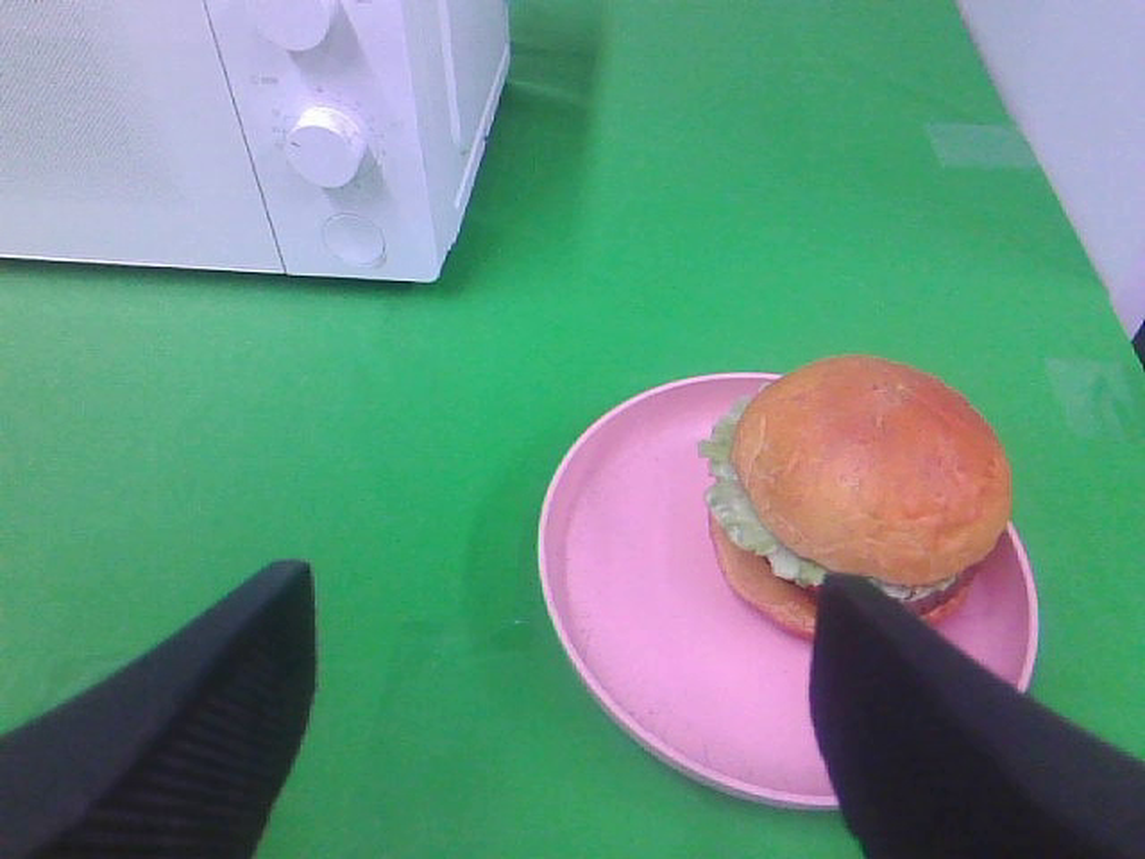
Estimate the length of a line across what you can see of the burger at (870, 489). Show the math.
Physical size ≈ 11.3 cm
Endpoints: (710, 515), (1010, 468)
Size in the image = √((1010 - 710)² + (515 - 468)²) = 304 px
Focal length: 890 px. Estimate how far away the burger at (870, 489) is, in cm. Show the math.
Distance = focal length × physical size / size in the image = 890 × 11.3 / 304 = 33.1 cm
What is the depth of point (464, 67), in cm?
54.2
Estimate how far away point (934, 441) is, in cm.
32.8
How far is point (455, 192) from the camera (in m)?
0.537
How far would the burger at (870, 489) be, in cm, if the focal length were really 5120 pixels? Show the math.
Distance = focal length × physical size / size in the image = 5120 × 11.3 / 304 = 190.3 cm
